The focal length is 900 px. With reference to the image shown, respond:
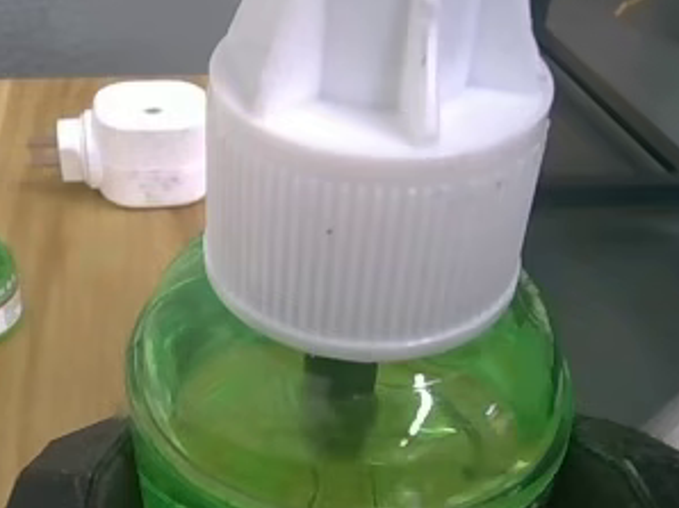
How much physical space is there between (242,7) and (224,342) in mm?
26

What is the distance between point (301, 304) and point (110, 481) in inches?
1.01

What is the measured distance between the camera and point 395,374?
7.3cm

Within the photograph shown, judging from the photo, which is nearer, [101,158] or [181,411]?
[181,411]

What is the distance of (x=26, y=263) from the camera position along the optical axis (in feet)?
1.193

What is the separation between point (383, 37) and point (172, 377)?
0.034m

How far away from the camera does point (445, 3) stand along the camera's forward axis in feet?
0.209

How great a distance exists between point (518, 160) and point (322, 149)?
0.014 metres

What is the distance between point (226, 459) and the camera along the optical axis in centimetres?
7.5

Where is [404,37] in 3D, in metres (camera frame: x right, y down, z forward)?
(0.004, -0.015, 0.064)

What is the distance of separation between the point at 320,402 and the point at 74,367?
25.5 cm

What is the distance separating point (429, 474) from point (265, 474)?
0.044 feet

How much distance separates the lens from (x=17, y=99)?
511mm

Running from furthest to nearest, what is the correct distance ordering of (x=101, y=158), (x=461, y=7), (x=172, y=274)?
(x=101, y=158) → (x=172, y=274) → (x=461, y=7)

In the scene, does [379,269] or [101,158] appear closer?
[379,269]

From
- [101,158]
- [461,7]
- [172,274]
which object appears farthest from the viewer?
[101,158]

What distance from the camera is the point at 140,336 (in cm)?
8.5

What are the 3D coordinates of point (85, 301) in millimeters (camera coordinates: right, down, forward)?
(-99, 18, 344)

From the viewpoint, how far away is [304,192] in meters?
0.065

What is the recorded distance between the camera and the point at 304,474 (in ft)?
0.240

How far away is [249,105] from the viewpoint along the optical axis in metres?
0.066

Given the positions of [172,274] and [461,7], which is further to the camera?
[172,274]

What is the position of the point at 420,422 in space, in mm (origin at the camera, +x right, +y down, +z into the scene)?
(6, 14, 74)
